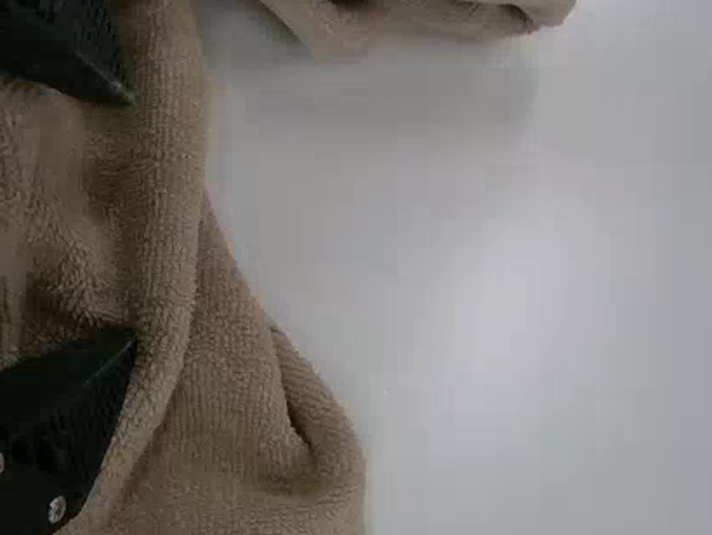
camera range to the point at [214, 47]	24.5 cm
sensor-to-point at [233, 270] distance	22.0 cm
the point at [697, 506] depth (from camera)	33.4 cm
